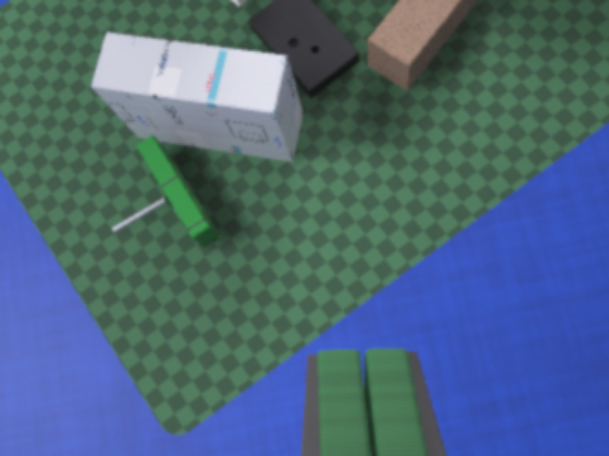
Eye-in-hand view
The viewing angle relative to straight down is 16 degrees.
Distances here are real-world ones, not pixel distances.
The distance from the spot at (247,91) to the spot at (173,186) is 7 cm.
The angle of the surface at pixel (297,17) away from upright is 90 degrees.
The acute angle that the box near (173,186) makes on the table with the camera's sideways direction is 58 degrees.
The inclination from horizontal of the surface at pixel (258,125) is 90 degrees.
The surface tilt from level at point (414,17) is 0 degrees.
